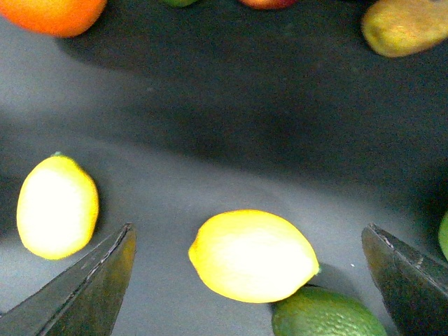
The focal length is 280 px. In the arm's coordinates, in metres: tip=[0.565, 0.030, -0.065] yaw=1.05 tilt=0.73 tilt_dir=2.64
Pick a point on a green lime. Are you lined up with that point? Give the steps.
Green lime: at (325, 316)
Going straight down, the gripper lands at: (236, 231)
Gap right in the image ≈ 0.062 m
Gap up in the image ≈ -0.056 m
Image right, in the arm's axes = (cos(yaw), sin(yaw)) = (cos(1.05), sin(1.05)) = (0.498, 0.867)
Image up, in the arm's axes = (-sin(yaw), cos(yaw)) = (-0.867, 0.498)
Move = gap right × image right + gap up × image up = 0.062 × (0.498, 0.867) + (-0.056) × (-0.867, 0.498) = (0.079, 0.026) m
Goal = tip + move = (0.565, 0.030) + (0.079, 0.026) = (0.644, 0.056) m
Length of the move = √(0.079² + 0.026²) = 0.083 m
Lined up (within 0.02 m)? 0.083 ≥ 0.02, so no
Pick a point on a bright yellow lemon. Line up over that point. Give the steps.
Bright yellow lemon: at (252, 256)
Going straight down, the gripper lands at: (236, 231)
Gap right in the image ≈ 0.010 m
Gap up in the image ≈ -0.015 m
Image right, in the arm's axes = (cos(yaw), sin(yaw)) = (cos(1.05), sin(1.05)) = (0.498, 0.867)
Image up, in the arm's axes = (-sin(yaw), cos(yaw)) = (-0.867, 0.498)
Move = gap right × image right + gap up × image up = 0.010 × (0.498, 0.867) + (-0.015) × (-0.867, 0.498) = (0.018, 0.001) m
Goal = tip + move = (0.565, 0.030) + (0.018, 0.001) = (0.583, 0.031) m
Length of the move = √(0.018² + 0.001²) = 0.018 m
Lined up already (within 0.02 m)? 0.018 < 0.02, so yes
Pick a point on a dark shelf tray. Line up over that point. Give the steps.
Dark shelf tray: at (231, 134)
Going straight down, the gripper lands at: (236, 231)
Gap right in the image ≈ -0.004 m
Gap up in the image ≈ 0.084 m
Image right, in the arm's axes = (cos(yaw), sin(yaw)) = (cos(1.05), sin(1.05)) = (0.498, 0.867)
Image up, in the arm's axes = (-sin(yaw), cos(yaw)) = (-0.867, 0.498)
Move = gap right × image right + gap up × image up = -0.004 × (0.498, 0.867) + 0.084 × (-0.867, 0.498) = (-0.075, 0.038) m
Goal = tip + move = (0.565, 0.030) + (-0.075, 0.038) = (0.490, 0.068) m
Length of the move = √((-0.075)² + 0.038²) = 0.084 m
Lined up already (within 0.02 m)? 0.084 ≥ 0.02, so no
